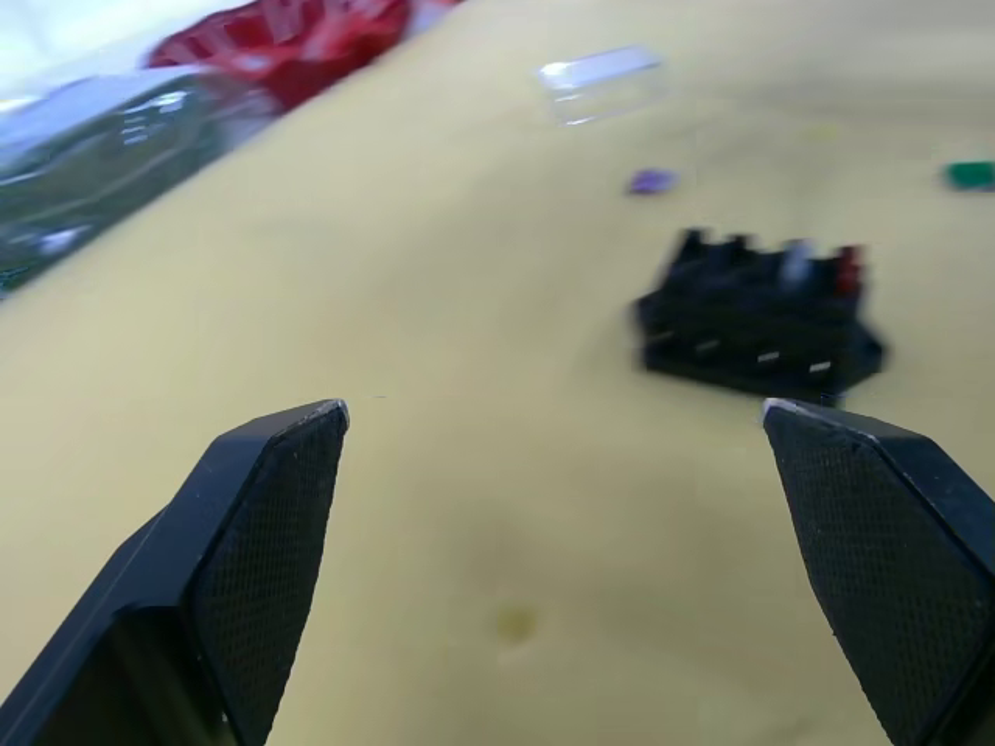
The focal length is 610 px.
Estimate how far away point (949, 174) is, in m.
0.257
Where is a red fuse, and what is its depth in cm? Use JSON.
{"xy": [844, 266], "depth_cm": 18.3}
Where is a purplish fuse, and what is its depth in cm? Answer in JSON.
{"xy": [652, 181], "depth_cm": 30.2}
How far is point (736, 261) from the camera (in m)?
0.204
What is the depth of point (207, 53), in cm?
59.5
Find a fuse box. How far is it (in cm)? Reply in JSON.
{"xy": [756, 320], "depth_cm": 18.6}
